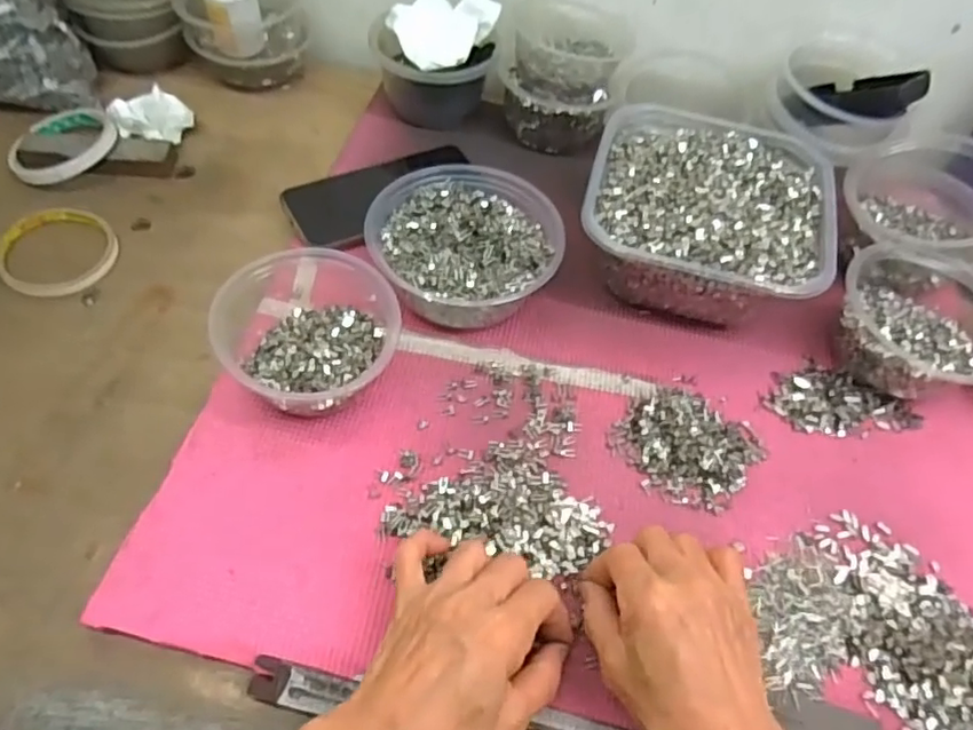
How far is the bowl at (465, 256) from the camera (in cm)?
50.5
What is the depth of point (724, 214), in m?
0.49
